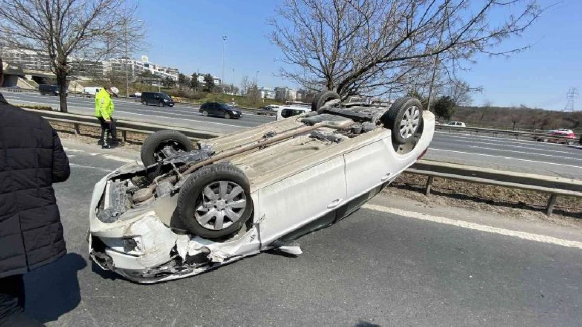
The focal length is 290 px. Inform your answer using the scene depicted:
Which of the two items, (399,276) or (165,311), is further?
(399,276)

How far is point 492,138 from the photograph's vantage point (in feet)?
82.2

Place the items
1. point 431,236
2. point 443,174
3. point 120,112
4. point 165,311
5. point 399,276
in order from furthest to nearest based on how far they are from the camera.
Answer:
1. point 120,112
2. point 443,174
3. point 431,236
4. point 399,276
5. point 165,311

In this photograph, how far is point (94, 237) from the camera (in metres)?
2.51

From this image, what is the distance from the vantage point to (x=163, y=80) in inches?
2638

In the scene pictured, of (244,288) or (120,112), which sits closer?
(244,288)

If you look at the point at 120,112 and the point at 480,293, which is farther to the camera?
the point at 120,112

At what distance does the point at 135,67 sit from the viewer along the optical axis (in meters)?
16.0

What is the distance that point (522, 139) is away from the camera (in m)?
27.2

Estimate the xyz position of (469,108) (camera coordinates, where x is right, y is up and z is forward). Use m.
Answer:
(35.14, 10.94, 57.91)

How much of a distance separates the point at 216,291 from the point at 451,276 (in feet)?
7.60

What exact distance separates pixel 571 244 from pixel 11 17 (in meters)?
15.1

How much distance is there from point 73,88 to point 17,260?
74.3 metres

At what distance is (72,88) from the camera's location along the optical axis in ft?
199

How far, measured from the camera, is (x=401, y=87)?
631 cm

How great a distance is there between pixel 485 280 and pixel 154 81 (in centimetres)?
7046

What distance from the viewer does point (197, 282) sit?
272 centimetres

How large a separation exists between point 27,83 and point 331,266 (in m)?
89.1

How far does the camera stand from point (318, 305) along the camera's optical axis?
8.24 ft

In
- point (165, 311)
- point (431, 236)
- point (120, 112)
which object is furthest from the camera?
point (120, 112)

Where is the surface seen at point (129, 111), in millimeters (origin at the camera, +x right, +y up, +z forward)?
(-12149, 3899, 22094)

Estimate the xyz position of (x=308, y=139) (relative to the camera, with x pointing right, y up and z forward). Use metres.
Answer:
(0.21, 0.29, 3.65)

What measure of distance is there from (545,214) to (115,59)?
1399cm
